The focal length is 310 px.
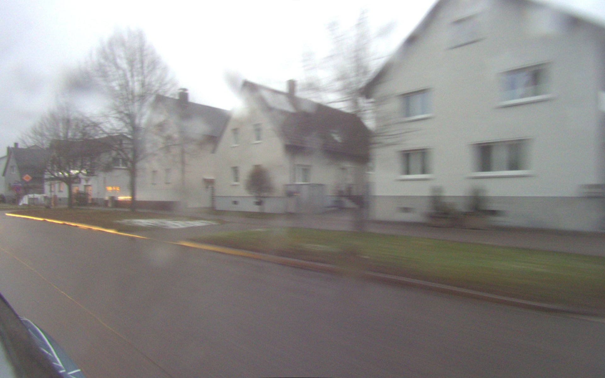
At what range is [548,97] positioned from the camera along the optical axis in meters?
11.2

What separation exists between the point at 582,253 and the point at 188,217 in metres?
16.2

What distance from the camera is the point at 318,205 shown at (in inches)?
905

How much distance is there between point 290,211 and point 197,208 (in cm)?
966

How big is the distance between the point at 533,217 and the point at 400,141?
6.02 m

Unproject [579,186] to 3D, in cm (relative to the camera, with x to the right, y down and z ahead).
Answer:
(957, -4, 1067)

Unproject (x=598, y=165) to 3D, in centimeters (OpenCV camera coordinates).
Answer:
(991, -70, 1034)

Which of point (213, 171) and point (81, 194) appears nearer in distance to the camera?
point (213, 171)

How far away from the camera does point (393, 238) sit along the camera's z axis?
849 cm

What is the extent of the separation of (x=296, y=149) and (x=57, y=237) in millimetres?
13754

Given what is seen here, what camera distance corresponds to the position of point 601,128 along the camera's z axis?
10.3 meters

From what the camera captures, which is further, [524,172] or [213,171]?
[213,171]

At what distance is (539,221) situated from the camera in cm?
1138

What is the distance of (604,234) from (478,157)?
460cm

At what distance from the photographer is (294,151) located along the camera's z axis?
21.2 metres

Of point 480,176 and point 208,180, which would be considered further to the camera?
point 208,180

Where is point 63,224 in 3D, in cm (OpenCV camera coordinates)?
(-1278, 191, 1715)

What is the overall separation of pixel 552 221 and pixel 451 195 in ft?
11.3

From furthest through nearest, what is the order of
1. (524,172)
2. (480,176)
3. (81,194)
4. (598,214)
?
(81,194) > (480,176) > (524,172) > (598,214)

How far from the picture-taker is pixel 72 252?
26.7 feet

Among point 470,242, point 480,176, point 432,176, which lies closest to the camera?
point 470,242

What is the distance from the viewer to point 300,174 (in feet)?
72.4

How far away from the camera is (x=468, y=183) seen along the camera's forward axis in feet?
42.7
